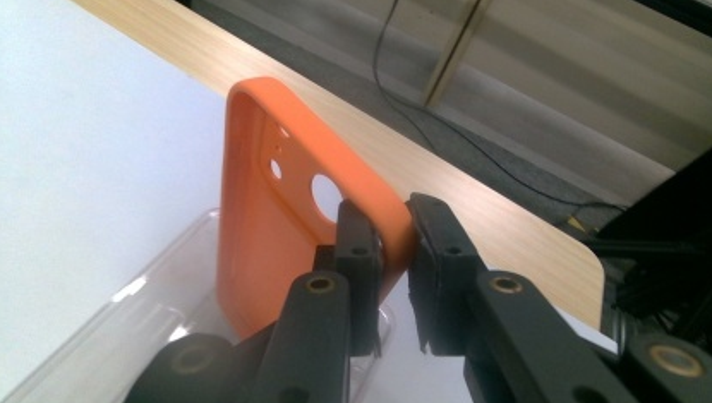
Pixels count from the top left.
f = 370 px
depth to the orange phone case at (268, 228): 14.3 cm
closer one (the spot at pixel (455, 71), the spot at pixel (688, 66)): the spot at pixel (688, 66)
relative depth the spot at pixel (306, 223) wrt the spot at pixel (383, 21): -123.6 cm
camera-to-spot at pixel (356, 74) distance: 158.7 cm
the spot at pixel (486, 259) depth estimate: 31.5 cm
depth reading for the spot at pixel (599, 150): 135.5 cm
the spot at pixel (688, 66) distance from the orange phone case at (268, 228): 137.0 cm
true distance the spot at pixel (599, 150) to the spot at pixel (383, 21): 92.1 cm
